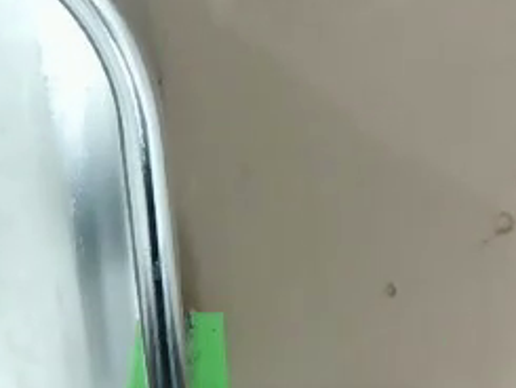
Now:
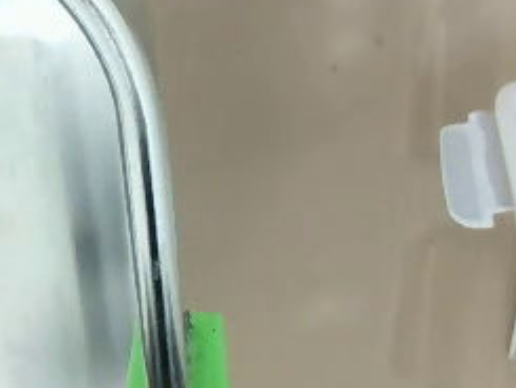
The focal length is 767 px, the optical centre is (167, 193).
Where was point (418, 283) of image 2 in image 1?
out of view
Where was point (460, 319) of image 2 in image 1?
out of view
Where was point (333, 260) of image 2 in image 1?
out of view
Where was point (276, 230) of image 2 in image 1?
out of view
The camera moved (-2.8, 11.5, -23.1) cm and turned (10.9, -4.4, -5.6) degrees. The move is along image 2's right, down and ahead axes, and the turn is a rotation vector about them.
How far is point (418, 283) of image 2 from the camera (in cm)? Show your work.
In image 1: out of view, so can't triangulate
Depth: about 38.8 cm
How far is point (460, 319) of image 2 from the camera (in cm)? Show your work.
In image 1: out of view, so can't triangulate
Depth: about 38.8 cm
